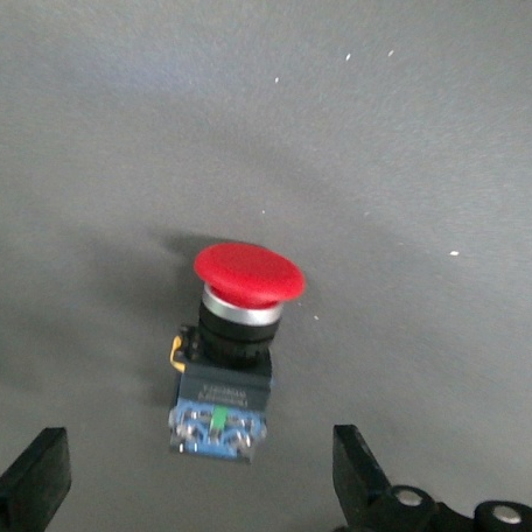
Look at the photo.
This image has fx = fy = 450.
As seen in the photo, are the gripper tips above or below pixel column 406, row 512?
above

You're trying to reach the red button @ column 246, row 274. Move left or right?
right

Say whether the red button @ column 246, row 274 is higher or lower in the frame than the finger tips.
higher

